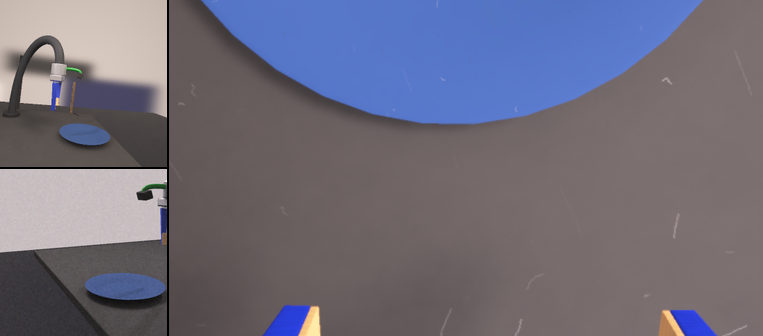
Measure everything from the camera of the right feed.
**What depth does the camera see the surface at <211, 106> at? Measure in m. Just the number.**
0.270

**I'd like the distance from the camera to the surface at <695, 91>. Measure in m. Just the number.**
0.266

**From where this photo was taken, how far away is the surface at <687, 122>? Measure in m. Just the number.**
0.270

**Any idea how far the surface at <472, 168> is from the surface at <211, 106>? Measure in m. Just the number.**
0.115

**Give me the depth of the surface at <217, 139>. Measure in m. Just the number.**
0.274

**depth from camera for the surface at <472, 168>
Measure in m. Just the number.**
0.277

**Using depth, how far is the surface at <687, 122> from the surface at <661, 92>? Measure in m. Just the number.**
0.019

